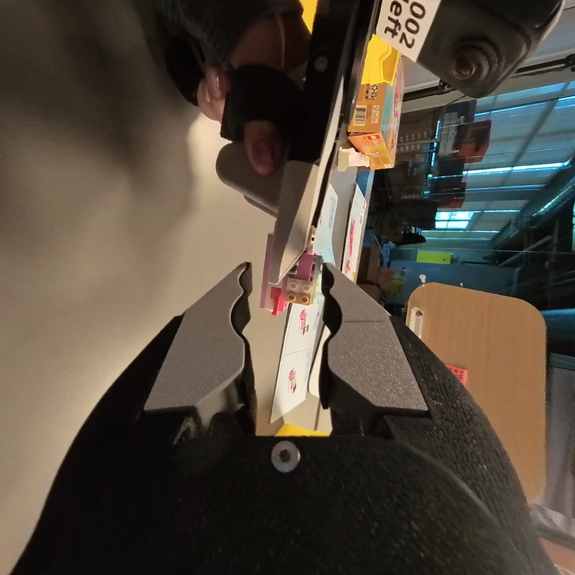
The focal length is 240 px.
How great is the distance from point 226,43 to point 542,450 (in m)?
0.658

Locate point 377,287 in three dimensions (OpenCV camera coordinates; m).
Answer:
(1.076, 0.000, 2.954)

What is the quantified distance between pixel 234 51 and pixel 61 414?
0.205m

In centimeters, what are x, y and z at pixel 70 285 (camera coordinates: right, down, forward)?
(-11.2, -0.1, 12.6)

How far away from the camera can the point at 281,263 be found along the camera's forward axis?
13.3 cm

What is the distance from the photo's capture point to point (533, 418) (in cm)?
41.8

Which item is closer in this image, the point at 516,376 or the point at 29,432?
the point at 29,432

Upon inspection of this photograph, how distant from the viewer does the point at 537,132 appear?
3609mm

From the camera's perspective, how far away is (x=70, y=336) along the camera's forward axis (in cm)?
12.9

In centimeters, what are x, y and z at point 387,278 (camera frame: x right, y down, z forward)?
(132.6, -12.1, 324.3)

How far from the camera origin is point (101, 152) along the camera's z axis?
13.1 centimetres

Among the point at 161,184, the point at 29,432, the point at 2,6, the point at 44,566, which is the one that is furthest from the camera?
the point at 161,184

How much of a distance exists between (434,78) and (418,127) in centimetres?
55.2

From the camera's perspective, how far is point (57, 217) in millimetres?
119

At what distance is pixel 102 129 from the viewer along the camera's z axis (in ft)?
0.426

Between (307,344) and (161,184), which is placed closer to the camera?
(161,184)

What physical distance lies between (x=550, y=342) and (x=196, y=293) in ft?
18.768

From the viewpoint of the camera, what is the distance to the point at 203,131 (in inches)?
7.29

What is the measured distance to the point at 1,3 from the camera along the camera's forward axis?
9.6 centimetres

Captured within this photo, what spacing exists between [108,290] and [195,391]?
0.367 feet

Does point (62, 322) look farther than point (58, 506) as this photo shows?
Yes

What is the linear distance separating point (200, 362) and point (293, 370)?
33.3 centimetres

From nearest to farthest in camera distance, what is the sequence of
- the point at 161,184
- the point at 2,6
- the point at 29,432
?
1. the point at 2,6
2. the point at 29,432
3. the point at 161,184
